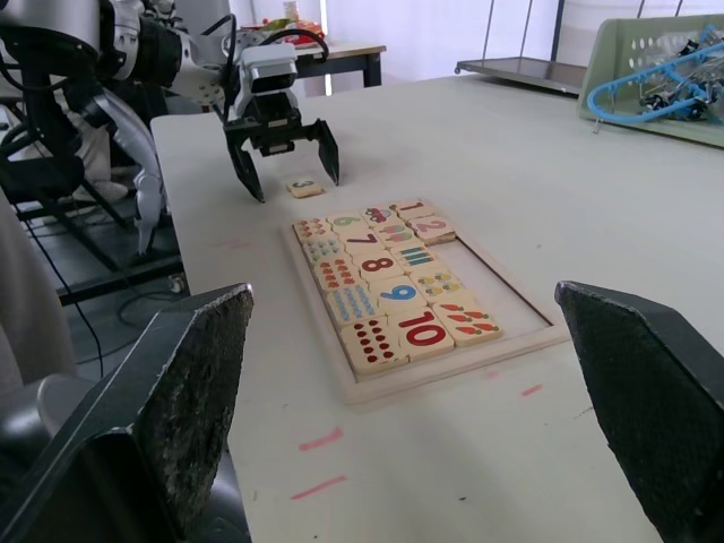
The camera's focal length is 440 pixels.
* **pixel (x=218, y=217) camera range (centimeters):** 40
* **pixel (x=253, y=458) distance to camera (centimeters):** 19
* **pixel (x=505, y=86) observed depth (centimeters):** 78
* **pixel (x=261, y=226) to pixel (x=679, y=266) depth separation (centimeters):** 10
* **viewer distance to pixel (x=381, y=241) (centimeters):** 33
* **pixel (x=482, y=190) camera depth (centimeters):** 41
